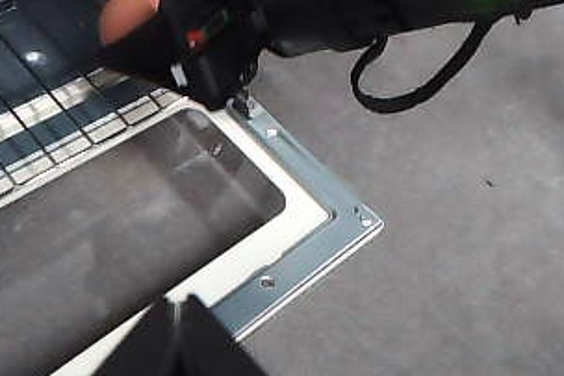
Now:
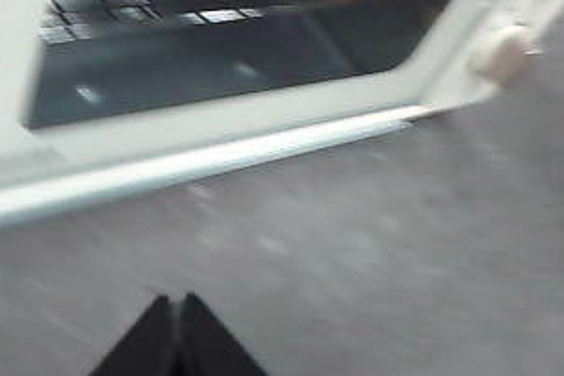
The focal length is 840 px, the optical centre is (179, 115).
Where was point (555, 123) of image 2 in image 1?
hidden
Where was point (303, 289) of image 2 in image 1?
[108, 252]
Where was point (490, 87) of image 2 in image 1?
hidden
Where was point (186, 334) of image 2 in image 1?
on the gripper
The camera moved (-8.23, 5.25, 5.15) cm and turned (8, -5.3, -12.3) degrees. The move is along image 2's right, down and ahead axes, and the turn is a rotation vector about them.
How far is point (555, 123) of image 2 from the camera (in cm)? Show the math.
Same point in image 1: hidden, so can't triangulate
Depth by eye ≈ 59.1 cm
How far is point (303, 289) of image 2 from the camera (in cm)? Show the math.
Same point in image 1: (108, 252)
Lens distortion: small
With the camera's turn undone = (108, 252) rotated by (-8, 5.3, 12.3) degrees = (143, 363)
Disparity in x = 143 - 303 = -160 px
Pixels from centre = 143 - 179 = -36 px
Depth = (focal length · move right - pixels from centre · move ahead) / disparity = (840 · (-8.23) - (-36) · 5.15) / (-160) = (-6913.2 - (-185.4)) / (-160) = -6727.8 / (-160) = 42.0 cm
